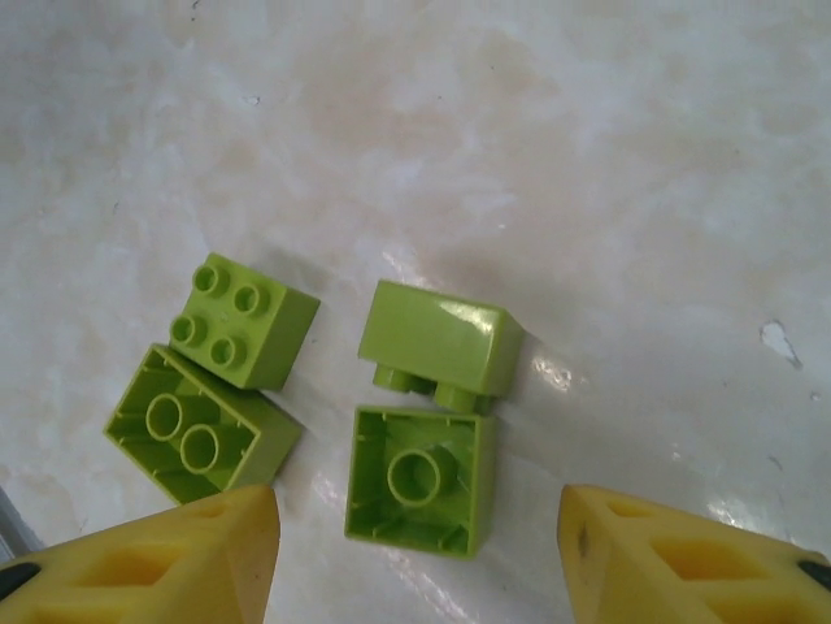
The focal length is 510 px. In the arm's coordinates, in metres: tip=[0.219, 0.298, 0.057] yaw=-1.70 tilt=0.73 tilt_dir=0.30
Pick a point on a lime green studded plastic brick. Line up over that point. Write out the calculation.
Lime green studded plastic brick: pixel (422, 464)
Going straight down, the gripper lands at: (460, 491)
Error right in the image ≈ -0.011 m
Error up in the image ≈ 0.006 m
Image right, in the arm's axes = (cos(yaw), sin(yaw)) = (cos(-1.70), sin(-1.70)) = (-0.129, -0.992)
Image up, in the arm's axes = (-sin(yaw), cos(yaw)) = (0.992, -0.129)
Move = error right × image right + error up × image up = -0.011 × (-0.129, -0.992) + 0.006 × (0.992, -0.129) = (0.007, 0.010) m
New position = tip + move = (0.219, 0.298) + (0.007, 0.010) = (0.226, 0.308) m
Length of the move = √(0.007² + 0.010²) = 0.012 m
Already lined up (within 0.02 m)? 0.012 < 0.02, so yes
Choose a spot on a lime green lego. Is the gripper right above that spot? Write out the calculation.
Lime green lego: pixel (446, 347)
Going straight down, the gripper lands at: (460, 491)
Error right in the image ≈ 0.001 m
Error up in the image ≈ 0.032 m
Image right, in the arm's axes = (cos(yaw), sin(yaw)) = (cos(-1.70), sin(-1.70)) = (-0.129, -0.992)
Image up, in the arm's axes = (-sin(yaw), cos(yaw)) = (0.992, -0.129)
Move = error right × image right + error up × image up = 0.001 × (-0.129, -0.992) + 0.032 × (0.992, -0.129) = (0.032, -0.005) m
New position = tip + move = (0.219, 0.298) + (0.032, -0.005) = (0.251, 0.293) m
Length of the move = √(0.032² + (-0.005)²) = 0.032 m
Lined up (within 0.02 m)? 0.032 ≥ 0.02, so no
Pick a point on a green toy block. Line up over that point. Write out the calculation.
Green toy block: pixel (203, 436)
Going straight down, the gripper lands at: (460, 491)
Error right in the image ≈ -0.075 m
Error up in the image ≈ 0.012 m
Image right, in the arm's axes = (cos(yaw), sin(yaw)) = (cos(-1.70), sin(-1.70)) = (-0.129, -0.992)
Image up, in the arm's axes = (-sin(yaw), cos(yaw)) = (0.992, -0.129)
Move = error right × image right + error up × image up = -0.075 × (-0.129, -0.992) + 0.012 × (0.992, -0.129) = (0.022, 0.073) m
New position = tip + move = (0.219, 0.298) + (0.022, 0.073) = (0.241, 0.371) m
Length of the move = √(0.022² + 0.073²) = 0.076 m
Already lined up (within 0.02 m)? 0.076 ≥ 0.02, so no
